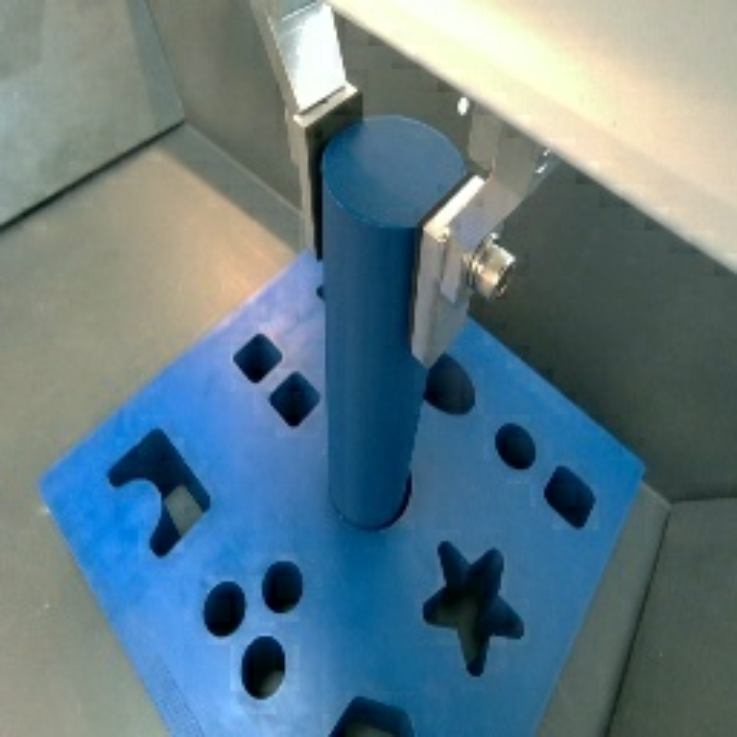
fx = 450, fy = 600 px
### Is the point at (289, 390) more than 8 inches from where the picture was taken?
Yes.

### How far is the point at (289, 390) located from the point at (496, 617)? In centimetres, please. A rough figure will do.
About 14 centimetres.

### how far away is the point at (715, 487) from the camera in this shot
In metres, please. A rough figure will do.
Its depth is about 0.27 metres.

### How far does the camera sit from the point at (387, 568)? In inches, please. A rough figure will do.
Its depth is about 8 inches.

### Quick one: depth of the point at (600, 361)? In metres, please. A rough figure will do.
Its depth is about 0.29 metres.

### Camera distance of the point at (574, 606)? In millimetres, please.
That's 208 millimetres.

